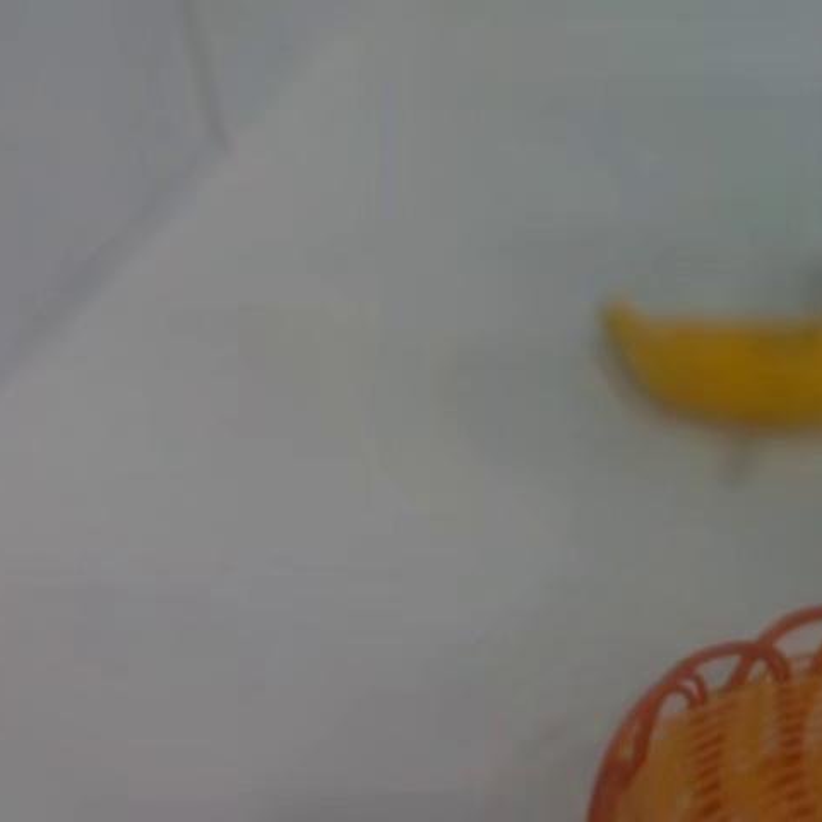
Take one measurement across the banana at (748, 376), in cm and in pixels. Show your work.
Actual size ~ 4.1 cm
Opposite edges: (748, 324), (749, 425)
Size in the image = sqrt((749 - 748)**2 + (425 - 324)**2) = 101 px
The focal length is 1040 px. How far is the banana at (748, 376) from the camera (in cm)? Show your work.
Distance from the camera = focal length * actual size / size in the image = 1040 * 4.1 / 101 = 42.2 cm
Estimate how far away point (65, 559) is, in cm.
41.1
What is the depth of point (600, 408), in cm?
42.7
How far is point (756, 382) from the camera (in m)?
0.400
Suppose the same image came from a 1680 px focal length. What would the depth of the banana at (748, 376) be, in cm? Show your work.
Distance from the camera = focal length * actual size / size in the image = 1680 * 4.1 / 101 = 68.2 cm
